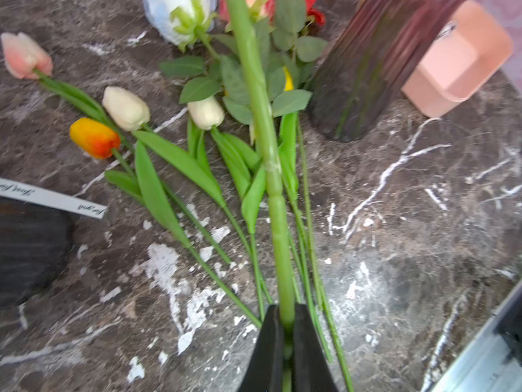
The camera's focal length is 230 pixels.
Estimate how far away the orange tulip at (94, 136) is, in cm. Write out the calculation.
True size: about 3.0 cm
Edges: (84, 150), (103, 125)
Size in the image = sqrt((103 - 84)^2 + (150 - 125)^2) = 31 px
Depth = focal length * true size / size in the image = 230 * 3.0 / 31 = 22.3 cm
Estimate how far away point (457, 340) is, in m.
0.284
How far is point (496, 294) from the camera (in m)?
0.312
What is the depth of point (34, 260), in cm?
18.2
